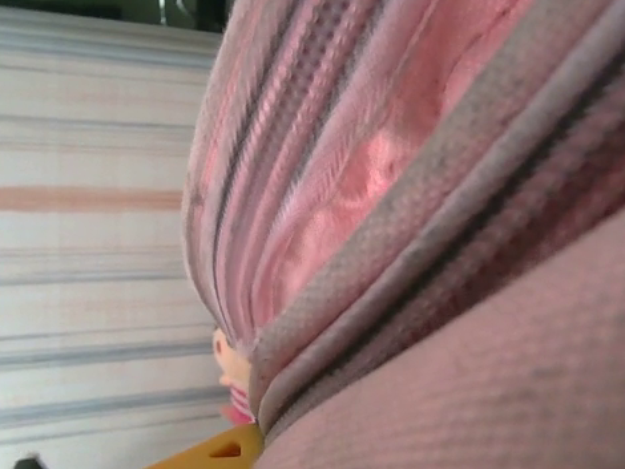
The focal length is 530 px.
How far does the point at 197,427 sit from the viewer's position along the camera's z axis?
2.474 ft

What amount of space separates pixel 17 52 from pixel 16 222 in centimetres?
24.7

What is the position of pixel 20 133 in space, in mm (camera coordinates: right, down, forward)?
(-414, -143, 727)

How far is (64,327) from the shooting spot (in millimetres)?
708

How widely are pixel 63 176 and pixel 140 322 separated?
0.239 meters

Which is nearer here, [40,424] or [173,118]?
[40,424]

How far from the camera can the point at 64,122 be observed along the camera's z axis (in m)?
0.753

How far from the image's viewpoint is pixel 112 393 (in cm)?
71.7

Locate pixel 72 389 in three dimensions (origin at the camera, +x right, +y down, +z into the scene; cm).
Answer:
(-33.2, 21.5, 69.8)

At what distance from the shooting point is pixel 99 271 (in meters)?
0.739

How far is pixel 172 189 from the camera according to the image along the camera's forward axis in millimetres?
800

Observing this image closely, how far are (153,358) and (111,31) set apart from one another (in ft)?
1.616

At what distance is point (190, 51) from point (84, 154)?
236 mm

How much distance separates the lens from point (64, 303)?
0.713 meters

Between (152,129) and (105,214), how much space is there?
15.1cm

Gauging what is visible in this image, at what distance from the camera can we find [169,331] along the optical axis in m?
0.763

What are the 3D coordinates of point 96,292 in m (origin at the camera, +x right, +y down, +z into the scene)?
(-0.310, 0.084, 0.733)

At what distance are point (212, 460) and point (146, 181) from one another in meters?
0.761

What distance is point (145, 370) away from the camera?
2.428 ft
